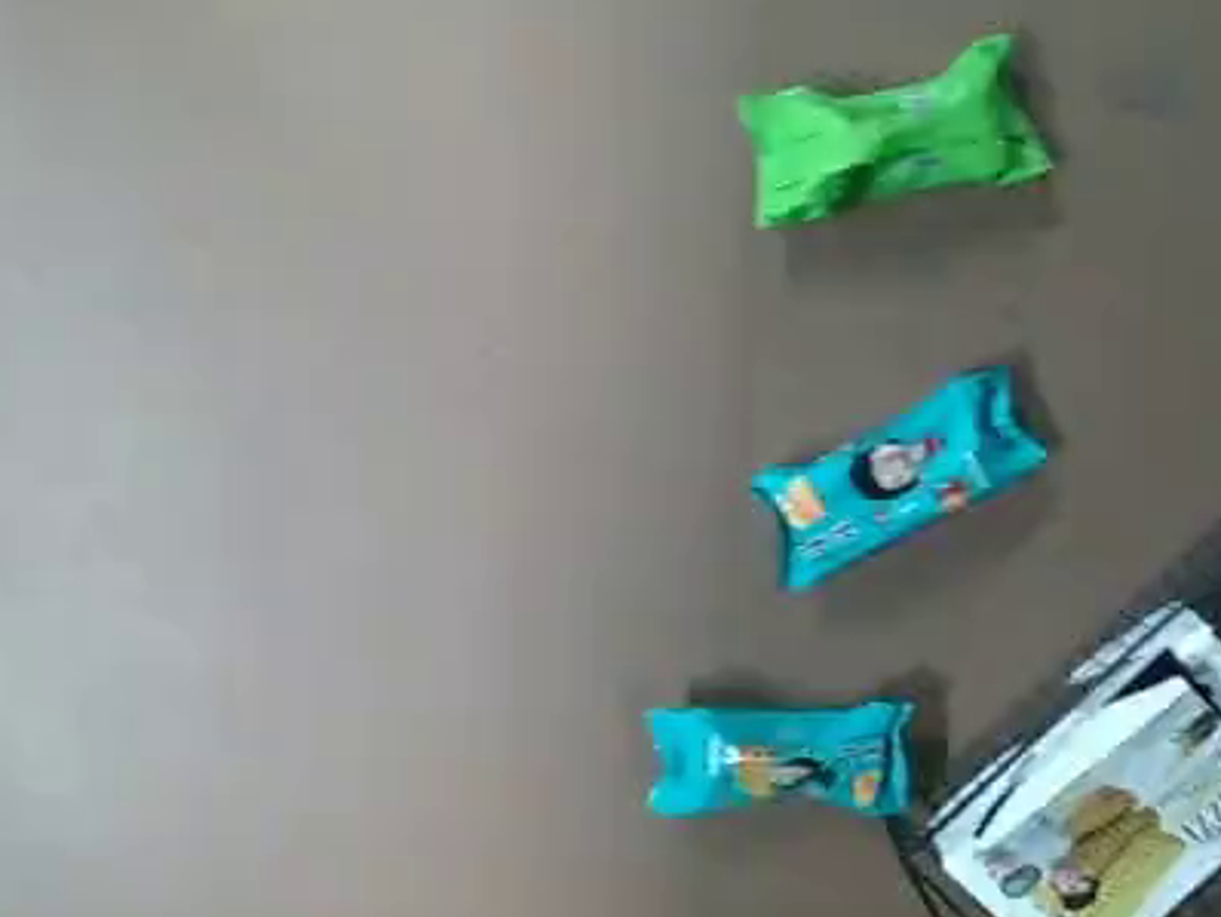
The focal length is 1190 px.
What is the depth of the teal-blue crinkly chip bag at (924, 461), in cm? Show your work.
Real size ≈ 11.3 cm
Endpoints: (784, 529), (1014, 419)
Size in the image = √((1014 - 784)² + (529 - 419)²) = 255 px
Depth = focal length × real size / size in the image = 1190 × 11.3 / 255 = 52.7 cm
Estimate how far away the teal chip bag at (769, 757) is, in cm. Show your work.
Real size ≈ 11.4 cm
Endpoints: (661, 757), (906, 757)
Size in the image = 906 - 661 = 245 px
Depth = focal length × real size / size in the image = 1190 × 11.4 / 245 = 55.4 cm
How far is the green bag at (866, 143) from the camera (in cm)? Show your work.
Real size ≈ 11.4 cm
Endpoints: (756, 171), (1019, 106)
Size in the image = √((1019 - 756)² + (171 - 106)²) = 271 px
Depth = focal length × real size / size in the image = 1190 × 11.4 / 271 = 50.1 cm
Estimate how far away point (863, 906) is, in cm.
60.3
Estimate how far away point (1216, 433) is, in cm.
55.0
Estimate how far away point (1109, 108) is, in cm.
52.2
